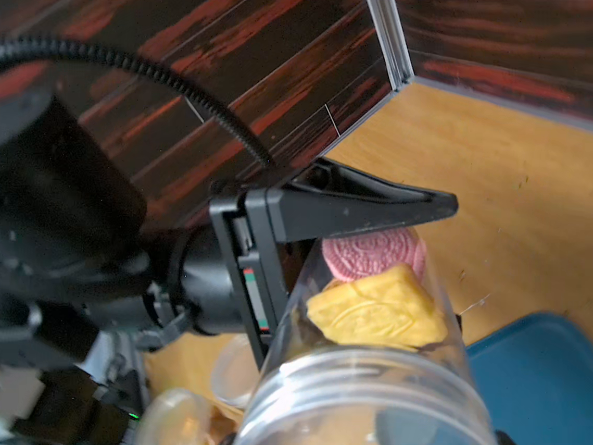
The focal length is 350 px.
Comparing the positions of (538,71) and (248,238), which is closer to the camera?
(248,238)

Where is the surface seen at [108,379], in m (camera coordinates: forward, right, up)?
(0.562, -0.274, -0.221)

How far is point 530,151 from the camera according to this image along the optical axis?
46.6 centimetres

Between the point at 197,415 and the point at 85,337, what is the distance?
152 millimetres

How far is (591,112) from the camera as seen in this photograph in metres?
0.446

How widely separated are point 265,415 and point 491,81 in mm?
676

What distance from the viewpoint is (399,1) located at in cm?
68.9

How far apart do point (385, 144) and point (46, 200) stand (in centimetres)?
57.8

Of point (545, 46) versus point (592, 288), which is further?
point (545, 46)

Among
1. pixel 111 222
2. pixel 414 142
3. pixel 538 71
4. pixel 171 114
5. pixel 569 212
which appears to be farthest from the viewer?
pixel 171 114

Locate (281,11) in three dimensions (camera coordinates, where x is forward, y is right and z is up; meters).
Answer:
(0.687, -0.018, 0.358)

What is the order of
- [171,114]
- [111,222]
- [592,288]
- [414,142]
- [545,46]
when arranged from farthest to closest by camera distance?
[171,114] → [414,142] → [545,46] → [592,288] → [111,222]

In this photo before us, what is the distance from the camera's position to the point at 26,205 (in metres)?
0.154

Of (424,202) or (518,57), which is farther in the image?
(518,57)

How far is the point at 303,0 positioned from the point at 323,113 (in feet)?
0.642

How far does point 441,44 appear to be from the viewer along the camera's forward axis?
64.8cm

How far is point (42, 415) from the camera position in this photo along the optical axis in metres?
0.416

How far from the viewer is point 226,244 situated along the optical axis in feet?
0.511

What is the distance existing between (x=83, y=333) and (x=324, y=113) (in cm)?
66.3

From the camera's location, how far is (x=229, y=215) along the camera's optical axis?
0.154 meters

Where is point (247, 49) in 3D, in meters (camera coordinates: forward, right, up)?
(0.690, -0.080, 0.291)

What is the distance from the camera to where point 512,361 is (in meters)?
0.309

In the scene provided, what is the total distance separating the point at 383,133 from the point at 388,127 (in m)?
0.017
